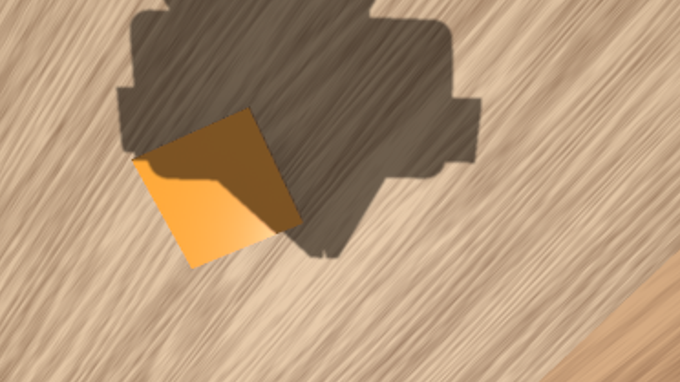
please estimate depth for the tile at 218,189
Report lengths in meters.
0.185 m
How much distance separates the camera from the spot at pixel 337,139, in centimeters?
18.6 cm
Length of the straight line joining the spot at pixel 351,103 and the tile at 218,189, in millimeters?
56 mm
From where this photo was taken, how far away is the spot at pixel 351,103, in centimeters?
18.3 cm
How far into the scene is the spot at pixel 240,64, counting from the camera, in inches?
7.0 in
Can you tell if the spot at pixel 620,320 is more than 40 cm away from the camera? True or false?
False
